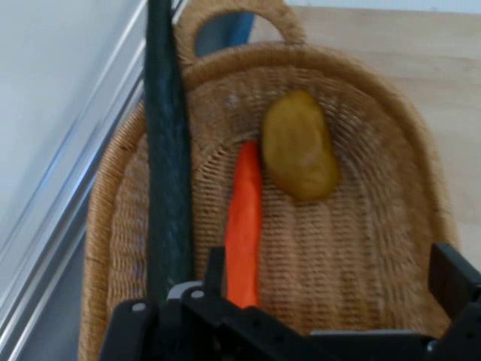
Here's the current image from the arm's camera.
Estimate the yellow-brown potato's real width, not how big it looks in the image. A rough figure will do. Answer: 5 cm
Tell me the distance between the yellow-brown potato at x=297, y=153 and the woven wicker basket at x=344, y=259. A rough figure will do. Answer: 9 cm
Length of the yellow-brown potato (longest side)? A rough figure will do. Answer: 8 cm
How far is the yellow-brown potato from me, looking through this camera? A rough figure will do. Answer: 34 cm
